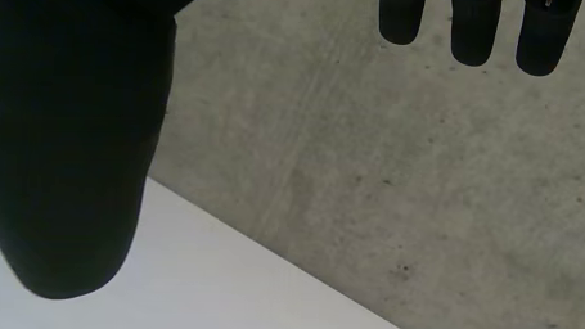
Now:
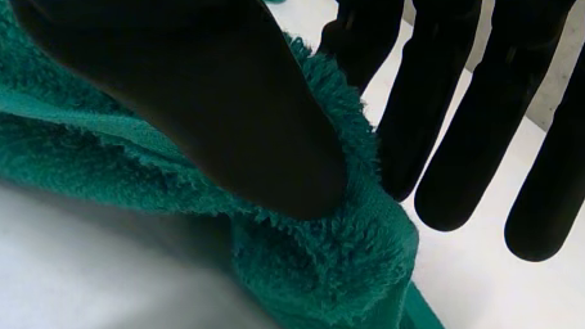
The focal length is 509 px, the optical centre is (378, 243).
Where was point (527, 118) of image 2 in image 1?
[367, 311]
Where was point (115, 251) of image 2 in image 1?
out of view
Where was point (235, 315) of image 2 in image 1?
out of view
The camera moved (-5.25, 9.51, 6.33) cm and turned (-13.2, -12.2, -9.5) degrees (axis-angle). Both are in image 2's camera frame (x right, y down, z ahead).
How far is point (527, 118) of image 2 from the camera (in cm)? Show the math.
Same point in image 1: (367, 311)
Lens distortion: small
Corrected for the turn = (367, 311) rotated by (13.2, 12.2, 9.5) degrees = (475, 200)
Parallax in y = 200 - 118 = 82 px
Pixels from centre = 200 - 243 = -43 px
Depth = (focal length × move down - pixels from centre × move ahead) / parallax = (509 × 9.51 - (-43) × 6.33) / 82 = (4840.59 - (-272.19)) / 82 = 5112.78 / 82 = 62.4 cm
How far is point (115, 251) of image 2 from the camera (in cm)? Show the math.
Same point in image 1: out of view, so can't triangulate
Depth by eye ≈ 16.9 cm
